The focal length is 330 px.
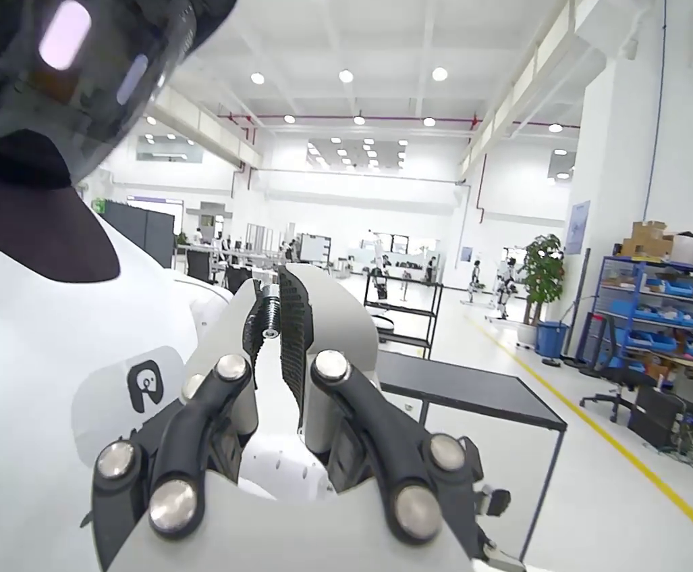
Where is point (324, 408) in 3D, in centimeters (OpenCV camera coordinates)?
(-0.7, 3.2, 8.6)

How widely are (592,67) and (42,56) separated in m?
6.841

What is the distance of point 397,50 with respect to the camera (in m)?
5.215

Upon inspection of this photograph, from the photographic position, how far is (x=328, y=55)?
536.4cm

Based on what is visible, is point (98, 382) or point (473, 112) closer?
point (98, 382)

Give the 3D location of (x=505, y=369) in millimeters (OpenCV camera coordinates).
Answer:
(1954, 1031, 4279)

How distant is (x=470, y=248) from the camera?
24.787 feet

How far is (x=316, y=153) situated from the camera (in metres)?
7.482

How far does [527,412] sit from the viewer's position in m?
0.965

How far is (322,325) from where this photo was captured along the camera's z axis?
0.100 metres

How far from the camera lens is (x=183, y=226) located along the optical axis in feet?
21.172

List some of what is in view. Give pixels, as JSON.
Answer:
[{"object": "small dark threaded screw", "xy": [268, 317]}]

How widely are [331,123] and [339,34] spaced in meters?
2.448

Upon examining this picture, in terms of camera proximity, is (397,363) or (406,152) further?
(406,152)

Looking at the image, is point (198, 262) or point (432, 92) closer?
point (198, 262)

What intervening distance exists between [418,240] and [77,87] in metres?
7.581

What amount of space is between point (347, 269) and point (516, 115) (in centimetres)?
405.3

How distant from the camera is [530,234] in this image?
734.1cm
